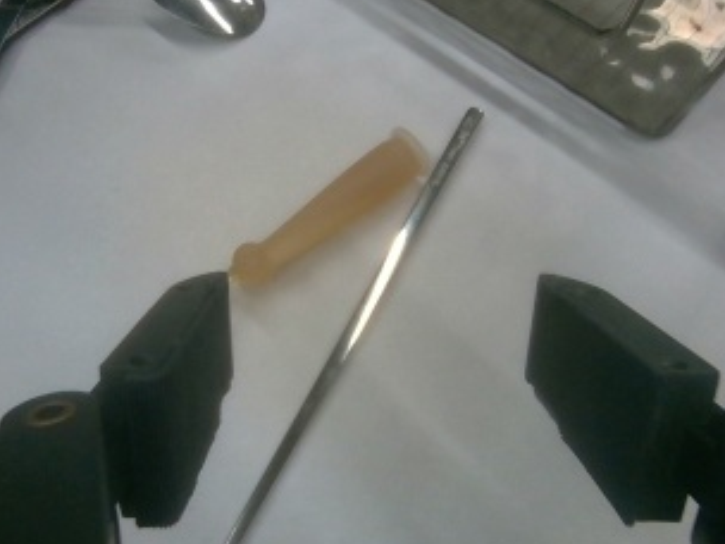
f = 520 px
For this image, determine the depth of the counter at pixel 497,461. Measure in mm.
Approx. 166mm
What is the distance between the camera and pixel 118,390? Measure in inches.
Approx. 2.5in
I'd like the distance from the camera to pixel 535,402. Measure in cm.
Approx. 17.2cm
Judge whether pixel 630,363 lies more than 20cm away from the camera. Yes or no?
No
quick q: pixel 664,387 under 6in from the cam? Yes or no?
Yes
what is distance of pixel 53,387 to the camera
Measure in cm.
Approx. 17.4cm
